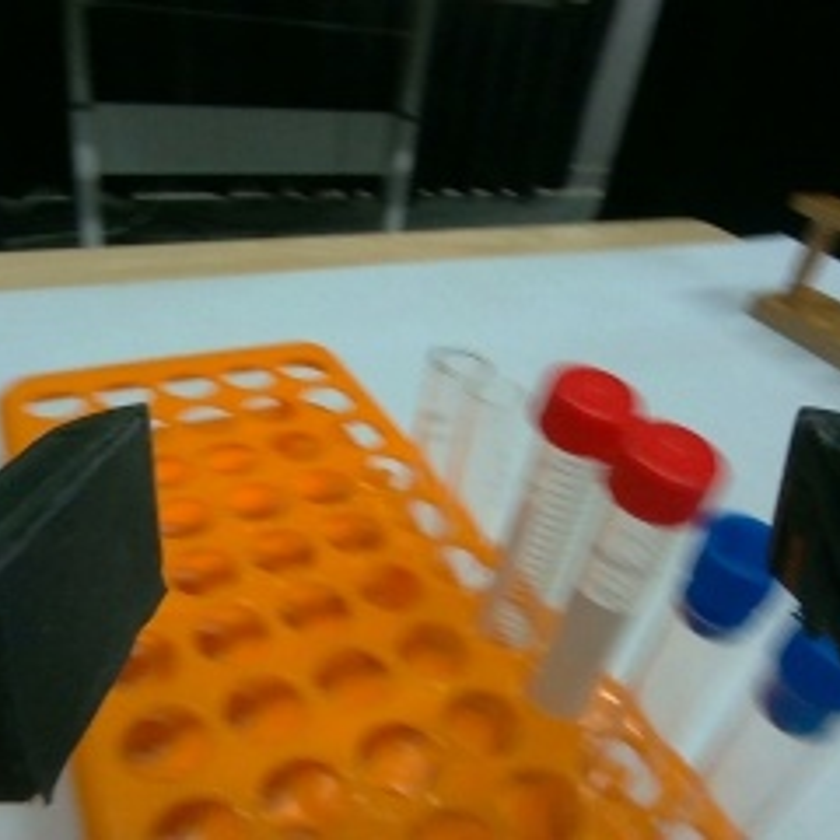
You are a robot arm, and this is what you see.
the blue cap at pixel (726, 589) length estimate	22mm
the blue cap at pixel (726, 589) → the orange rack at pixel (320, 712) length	93mm
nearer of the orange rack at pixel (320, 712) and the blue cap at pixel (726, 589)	The blue cap
